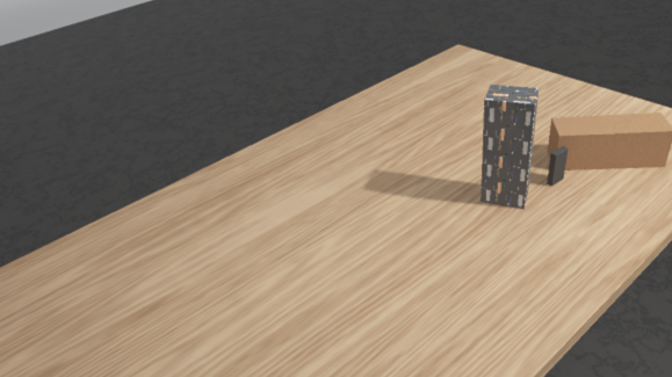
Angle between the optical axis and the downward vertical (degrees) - 52 degrees
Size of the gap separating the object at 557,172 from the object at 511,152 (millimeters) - 38mm
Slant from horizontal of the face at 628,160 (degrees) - 90 degrees
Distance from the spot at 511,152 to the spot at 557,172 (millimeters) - 133mm
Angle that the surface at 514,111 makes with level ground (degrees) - 90 degrees
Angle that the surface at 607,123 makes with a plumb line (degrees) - 90 degrees
